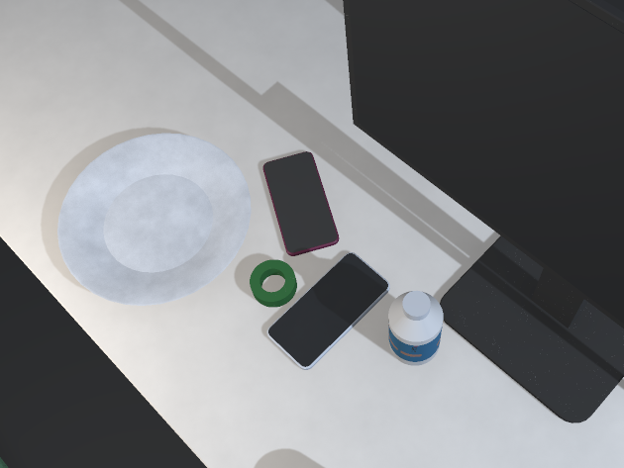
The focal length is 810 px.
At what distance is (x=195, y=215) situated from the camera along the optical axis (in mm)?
1082

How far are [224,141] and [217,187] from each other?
0.079m

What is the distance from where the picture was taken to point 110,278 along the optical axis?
1.042 meters

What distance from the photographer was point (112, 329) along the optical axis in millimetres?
1023

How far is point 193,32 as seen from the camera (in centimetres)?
123.2

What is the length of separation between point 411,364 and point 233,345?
22.0 cm

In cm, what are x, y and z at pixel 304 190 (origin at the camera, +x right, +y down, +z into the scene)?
(-1.0, -5.8, 107.9)

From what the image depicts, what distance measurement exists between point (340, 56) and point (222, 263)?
37.1 centimetres

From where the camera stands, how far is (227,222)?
1.065 m

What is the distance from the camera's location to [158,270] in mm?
1050

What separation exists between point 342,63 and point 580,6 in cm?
64.5

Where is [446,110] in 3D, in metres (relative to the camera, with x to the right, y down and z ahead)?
(0.132, -0.122, 0.791)

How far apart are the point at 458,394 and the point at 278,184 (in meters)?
0.363

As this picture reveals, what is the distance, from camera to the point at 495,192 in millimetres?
833

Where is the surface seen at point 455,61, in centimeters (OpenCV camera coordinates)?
(12.8, -15.4, 72.0)

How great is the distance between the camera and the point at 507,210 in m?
0.841

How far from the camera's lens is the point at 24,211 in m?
1.115
